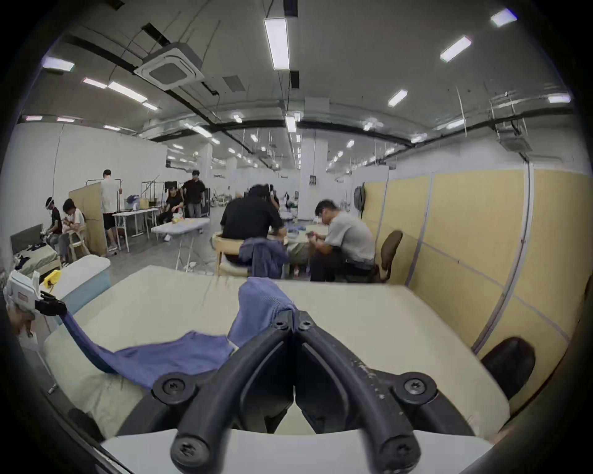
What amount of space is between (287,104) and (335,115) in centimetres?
186.7

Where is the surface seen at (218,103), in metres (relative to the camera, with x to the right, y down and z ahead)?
(-3.286, -5.640, 5.464)

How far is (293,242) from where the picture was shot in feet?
6.760

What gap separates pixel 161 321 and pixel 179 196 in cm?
393.1

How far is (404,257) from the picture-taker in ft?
5.249

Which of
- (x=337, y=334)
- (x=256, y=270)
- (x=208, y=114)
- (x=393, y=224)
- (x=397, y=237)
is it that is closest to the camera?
(x=337, y=334)

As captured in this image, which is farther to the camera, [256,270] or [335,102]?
[335,102]

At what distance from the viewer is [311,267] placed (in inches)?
63.23

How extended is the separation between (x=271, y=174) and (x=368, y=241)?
6401mm

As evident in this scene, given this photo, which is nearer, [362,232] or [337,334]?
[337,334]

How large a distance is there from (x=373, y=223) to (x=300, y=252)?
1293 millimetres

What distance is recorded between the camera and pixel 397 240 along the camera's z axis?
1304 millimetres

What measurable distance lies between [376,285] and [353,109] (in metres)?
7.460

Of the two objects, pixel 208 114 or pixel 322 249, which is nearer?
pixel 322 249

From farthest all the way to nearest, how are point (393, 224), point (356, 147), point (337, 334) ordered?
1. point (356, 147)
2. point (393, 224)
3. point (337, 334)

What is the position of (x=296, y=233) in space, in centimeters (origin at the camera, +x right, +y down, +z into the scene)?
(0.3, -5.2, 231.8)

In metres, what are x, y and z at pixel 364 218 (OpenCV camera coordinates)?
(1.200, -0.343, 2.955)

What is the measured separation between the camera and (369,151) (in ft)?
22.414

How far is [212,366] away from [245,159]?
26.287 ft

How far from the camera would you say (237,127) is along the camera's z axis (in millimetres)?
5328

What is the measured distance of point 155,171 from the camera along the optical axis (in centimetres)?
453.9

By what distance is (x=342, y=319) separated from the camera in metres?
0.754

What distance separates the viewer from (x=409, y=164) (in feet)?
21.031
